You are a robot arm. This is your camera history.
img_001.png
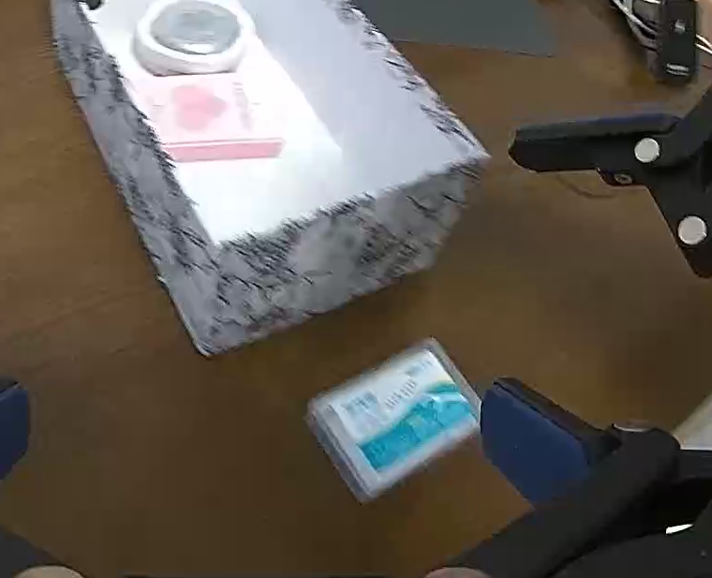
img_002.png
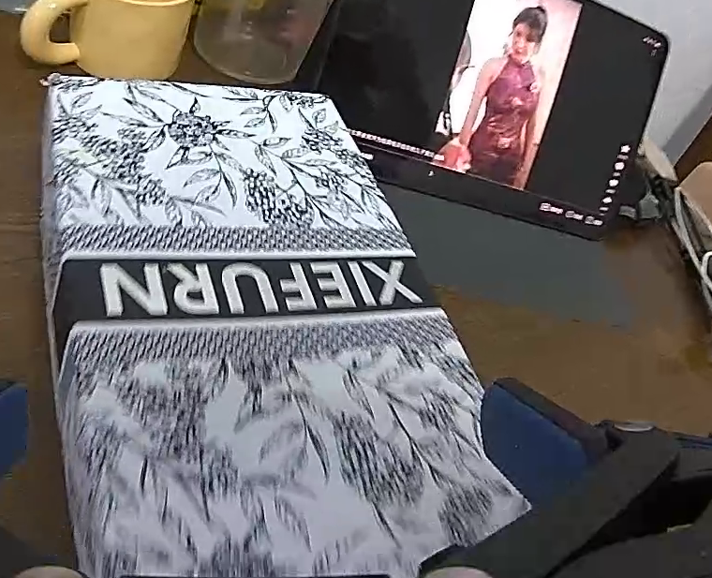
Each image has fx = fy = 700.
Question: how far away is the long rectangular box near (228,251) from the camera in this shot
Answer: About 275 millimeters.

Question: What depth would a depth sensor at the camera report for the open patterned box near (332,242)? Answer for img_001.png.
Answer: About 327 millimeters.

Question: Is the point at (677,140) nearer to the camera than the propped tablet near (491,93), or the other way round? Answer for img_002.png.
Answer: The propped tablet near (491,93).

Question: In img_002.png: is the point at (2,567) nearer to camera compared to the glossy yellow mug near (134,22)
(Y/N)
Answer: Y.

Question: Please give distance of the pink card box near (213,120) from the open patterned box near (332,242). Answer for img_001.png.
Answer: About 154 millimeters.

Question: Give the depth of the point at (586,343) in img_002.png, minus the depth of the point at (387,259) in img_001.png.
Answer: 115 millimeters.

